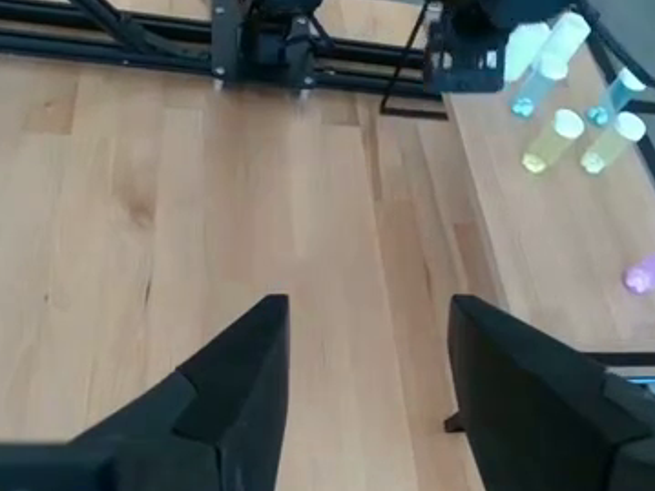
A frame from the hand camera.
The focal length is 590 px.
I need the approach-axis distance from the fingertips to the small bottle at <564, 130>.
Answer: The gripper's remaining advance to be level with the small bottle at <564, 130> is 396mm.
